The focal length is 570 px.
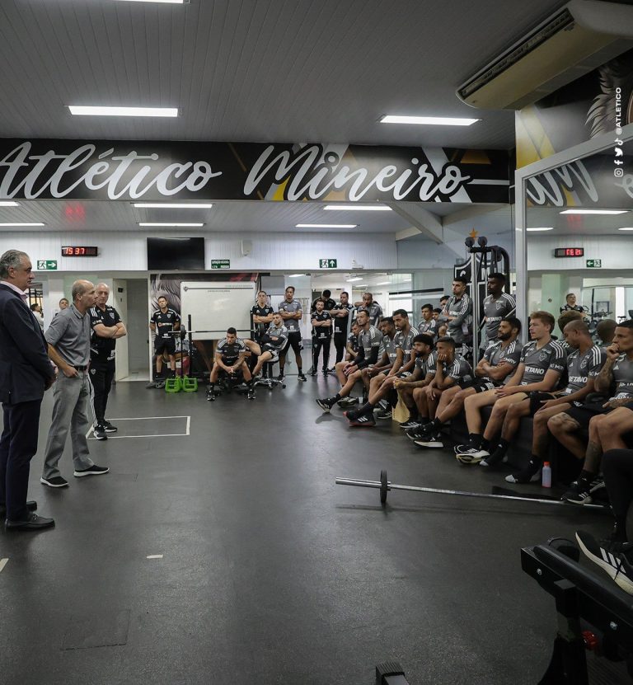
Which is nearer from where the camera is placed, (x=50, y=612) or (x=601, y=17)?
(x=50, y=612)

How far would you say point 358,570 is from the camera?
2672 millimetres

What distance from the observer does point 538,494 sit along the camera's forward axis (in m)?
3.77

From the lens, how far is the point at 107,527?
3.27 m

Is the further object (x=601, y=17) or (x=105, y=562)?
(x=601, y=17)

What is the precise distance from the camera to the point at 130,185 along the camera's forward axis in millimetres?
5684

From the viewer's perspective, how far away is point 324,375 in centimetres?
1158

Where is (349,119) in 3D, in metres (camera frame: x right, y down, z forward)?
(0.31, -2.11, 5.43)

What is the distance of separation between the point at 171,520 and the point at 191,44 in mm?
3112

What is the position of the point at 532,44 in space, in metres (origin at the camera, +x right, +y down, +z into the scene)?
(1.46, -2.01, 3.87)

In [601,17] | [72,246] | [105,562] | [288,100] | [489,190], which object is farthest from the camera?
[72,246]

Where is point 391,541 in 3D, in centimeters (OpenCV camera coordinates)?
(39, 105, 301)

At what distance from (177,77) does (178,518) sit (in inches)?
128

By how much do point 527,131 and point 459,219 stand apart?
4331 millimetres

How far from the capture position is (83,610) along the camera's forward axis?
230 cm

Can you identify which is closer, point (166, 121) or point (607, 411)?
point (607, 411)

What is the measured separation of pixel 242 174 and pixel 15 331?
11.4 ft

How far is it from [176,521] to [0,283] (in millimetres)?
1650

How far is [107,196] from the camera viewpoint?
562 cm

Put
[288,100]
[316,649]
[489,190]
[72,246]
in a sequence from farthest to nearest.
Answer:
[72,246], [489,190], [288,100], [316,649]

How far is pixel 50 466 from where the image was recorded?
4.06 m

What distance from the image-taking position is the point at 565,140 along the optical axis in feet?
14.9

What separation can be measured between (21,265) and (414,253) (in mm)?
9538
